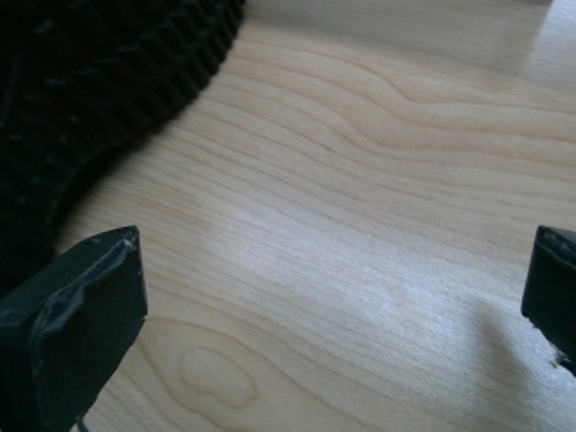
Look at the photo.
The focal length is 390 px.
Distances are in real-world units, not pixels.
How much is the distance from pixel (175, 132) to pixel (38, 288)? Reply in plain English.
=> It's about 11.2cm.
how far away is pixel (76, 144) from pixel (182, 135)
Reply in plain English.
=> Best guess: 4.1cm.
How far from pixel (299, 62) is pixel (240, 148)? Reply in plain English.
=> I get 5.2cm.
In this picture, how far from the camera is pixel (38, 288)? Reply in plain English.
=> The camera is 6.3cm from pixel (38, 288).
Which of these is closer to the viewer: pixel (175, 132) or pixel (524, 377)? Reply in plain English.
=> Closer: pixel (524, 377)
